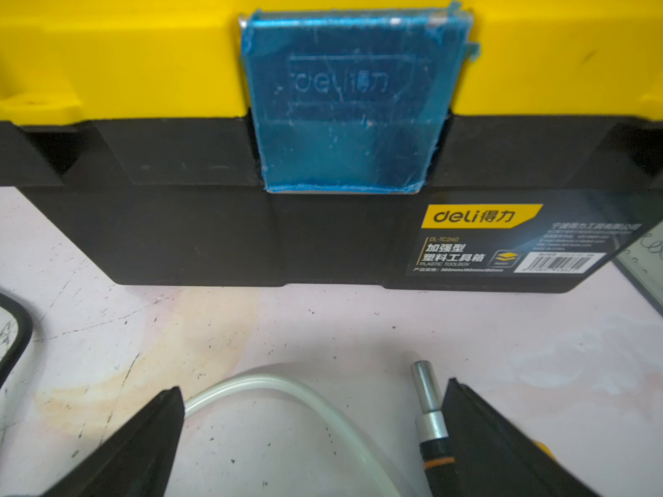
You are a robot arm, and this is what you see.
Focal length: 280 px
how much to move the arm left or right and up or down so it lines up with the yellow toolbox at pixel (131,65)
Options: 5.5 cm left, then 9.5 cm up | 5.5 cm right, then 9.5 cm down | 5.5 cm left, then 9.5 cm down | 5.5 cm right, then 9.5 cm up
5.5 cm left, then 9.5 cm up

Approach-axis distance from fingertips to the yellow toolbox at pixel (131,65), please.
Options: 5.3 cm | 3.5 cm
3.5 cm

would 6 cm of forward travel leave the gripper short of the screwdriver at pixel (423,387)
Options: No | Yes
No

